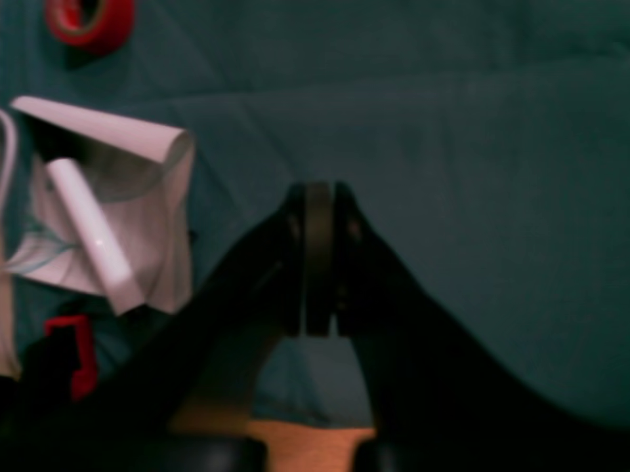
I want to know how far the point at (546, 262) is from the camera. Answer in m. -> Around 0.153 meters.
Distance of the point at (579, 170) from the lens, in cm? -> Roughly 14.7 centimeters.
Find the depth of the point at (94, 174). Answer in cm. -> The point at (94, 174) sits about 21.4 centimeters away.
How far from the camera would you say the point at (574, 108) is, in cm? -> 14.6 centimeters or so.
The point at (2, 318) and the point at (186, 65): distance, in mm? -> approx 220 millimeters
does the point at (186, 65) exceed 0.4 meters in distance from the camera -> No.
